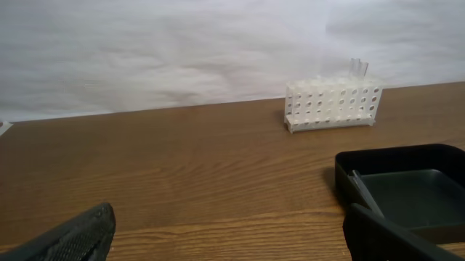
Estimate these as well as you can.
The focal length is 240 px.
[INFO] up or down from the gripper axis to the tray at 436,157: Down.
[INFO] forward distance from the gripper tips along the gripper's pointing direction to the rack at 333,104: 37.8 centimeters.
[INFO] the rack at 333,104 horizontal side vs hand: Right.
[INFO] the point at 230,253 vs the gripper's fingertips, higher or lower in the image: Lower.
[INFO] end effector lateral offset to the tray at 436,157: Right: 29.7 centimeters.
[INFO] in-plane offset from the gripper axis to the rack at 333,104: Right: 18.5 centimeters, then down: 8.4 centimeters.
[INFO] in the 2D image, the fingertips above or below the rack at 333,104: Below.
